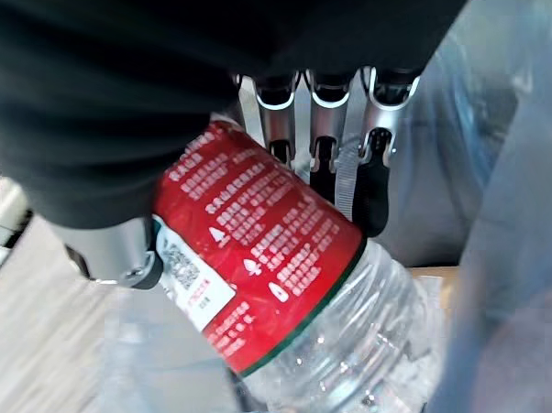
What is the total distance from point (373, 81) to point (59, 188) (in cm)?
11.2

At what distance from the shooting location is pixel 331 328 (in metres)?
0.074

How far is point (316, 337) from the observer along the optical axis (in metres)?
0.074

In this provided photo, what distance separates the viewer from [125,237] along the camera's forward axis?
0.258 feet

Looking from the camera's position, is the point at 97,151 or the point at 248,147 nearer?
the point at 97,151

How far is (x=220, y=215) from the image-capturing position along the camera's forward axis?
77 mm

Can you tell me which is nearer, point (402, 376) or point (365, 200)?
point (402, 376)

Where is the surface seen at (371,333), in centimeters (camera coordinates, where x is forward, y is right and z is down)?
(8.0, 2.7, 3.6)

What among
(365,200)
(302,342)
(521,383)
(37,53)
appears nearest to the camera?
(37,53)

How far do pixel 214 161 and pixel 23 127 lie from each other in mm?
42

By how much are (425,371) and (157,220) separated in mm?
93

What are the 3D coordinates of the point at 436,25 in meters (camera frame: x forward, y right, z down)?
(0.067, 0.035, -0.040)

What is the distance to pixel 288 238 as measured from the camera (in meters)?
0.076

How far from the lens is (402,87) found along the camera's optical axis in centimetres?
11.9

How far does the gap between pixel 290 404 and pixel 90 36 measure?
0.093m

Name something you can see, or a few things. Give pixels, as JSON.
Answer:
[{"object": "label", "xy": [254, 279]}]

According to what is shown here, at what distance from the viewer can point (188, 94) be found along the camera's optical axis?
2.31 inches

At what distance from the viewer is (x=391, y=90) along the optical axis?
119 mm
